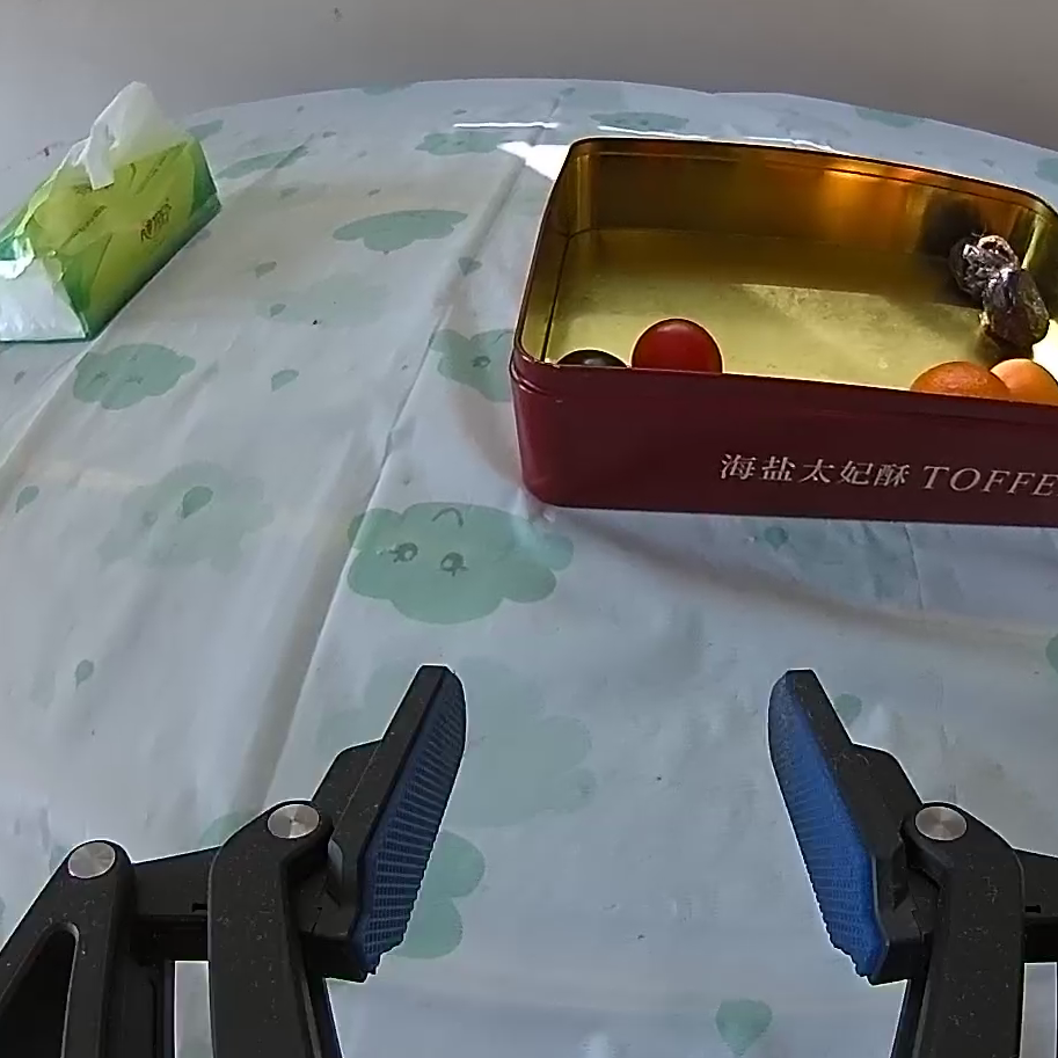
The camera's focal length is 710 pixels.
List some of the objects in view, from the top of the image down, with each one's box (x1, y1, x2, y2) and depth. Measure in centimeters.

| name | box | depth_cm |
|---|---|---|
| dark dried fruit | [948, 235, 1019, 301] | 29.2 |
| dark dried fruit | [983, 267, 1049, 352] | 26.5 |
| red tomato | [632, 318, 722, 373] | 22.7 |
| orange fruit | [911, 360, 1010, 399] | 20.0 |

